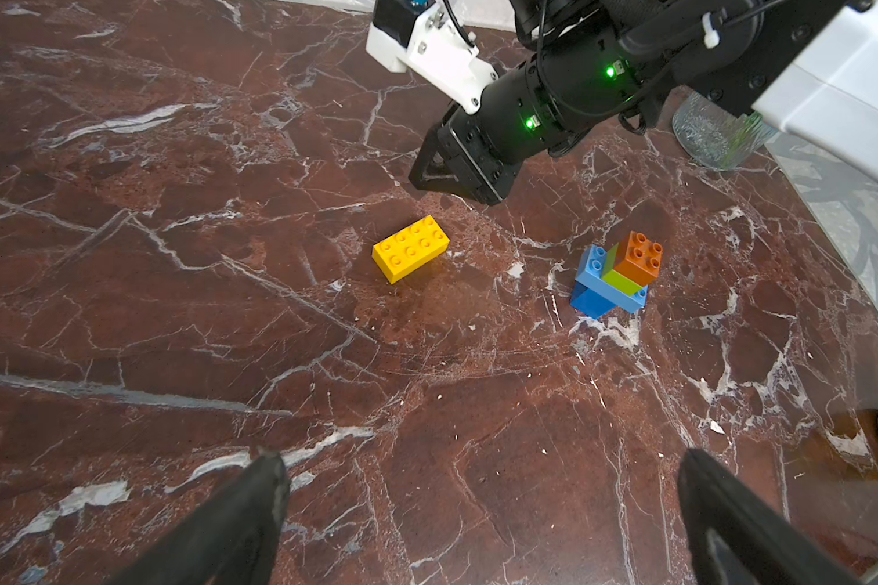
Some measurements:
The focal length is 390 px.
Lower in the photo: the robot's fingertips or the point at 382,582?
In the photo, the point at 382,582 appears lower than the robot's fingertips.

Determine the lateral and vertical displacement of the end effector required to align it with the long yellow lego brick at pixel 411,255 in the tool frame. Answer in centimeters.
Shift 6.3 cm to the left and 7.6 cm down.

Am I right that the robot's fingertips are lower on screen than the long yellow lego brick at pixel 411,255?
Yes.

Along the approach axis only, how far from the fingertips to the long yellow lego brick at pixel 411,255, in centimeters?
Around 24.8 cm to go.

